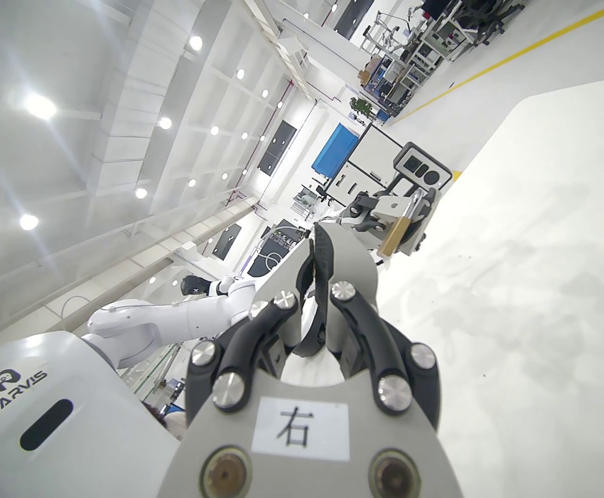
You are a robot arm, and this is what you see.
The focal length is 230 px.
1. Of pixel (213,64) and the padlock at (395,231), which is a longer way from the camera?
Pixel (213,64)
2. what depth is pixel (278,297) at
~0.09 meters
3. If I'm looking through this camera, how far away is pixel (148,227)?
~4.55 meters
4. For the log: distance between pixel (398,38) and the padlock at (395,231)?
~6.87 meters
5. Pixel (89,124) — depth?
~2.73 meters
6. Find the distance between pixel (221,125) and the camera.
~4.91 meters
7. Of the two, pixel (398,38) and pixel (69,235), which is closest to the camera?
Pixel (69,235)
